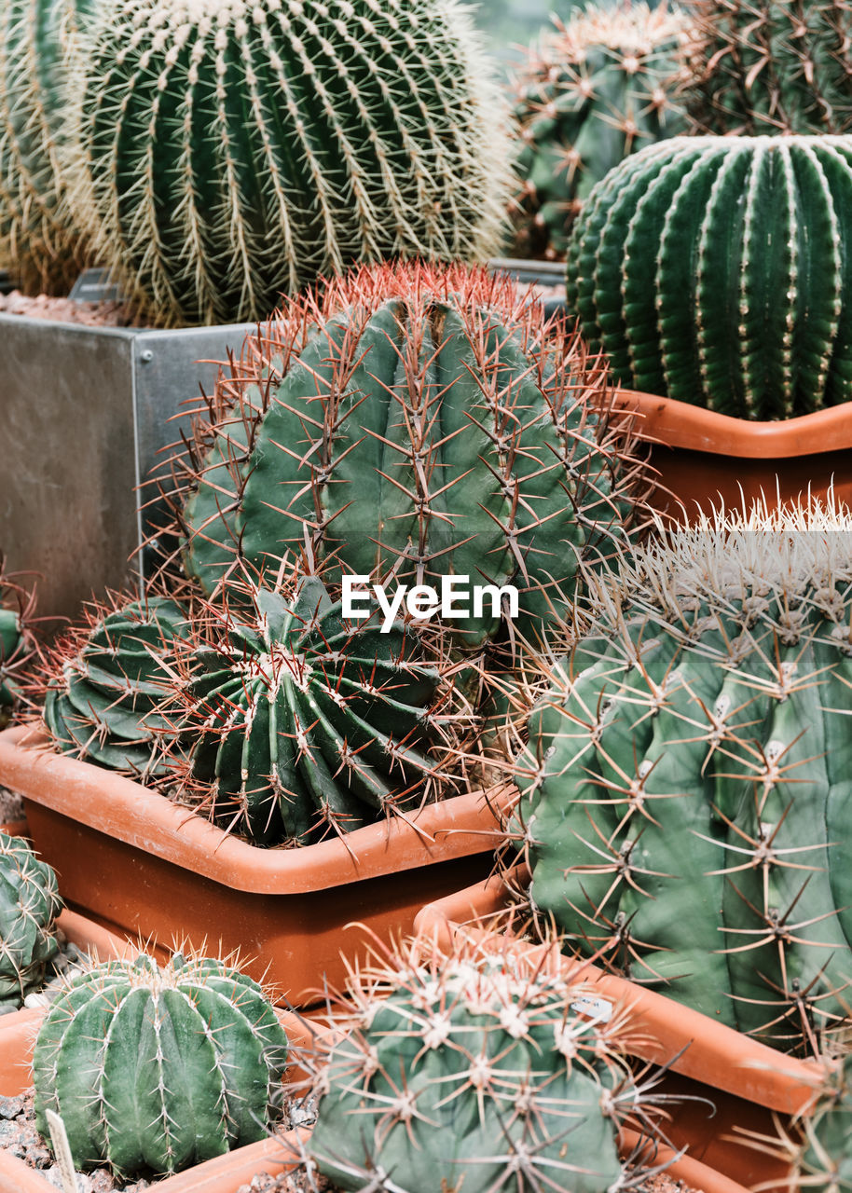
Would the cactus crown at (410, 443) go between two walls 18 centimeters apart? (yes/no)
No
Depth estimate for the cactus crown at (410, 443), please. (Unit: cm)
112 centimeters
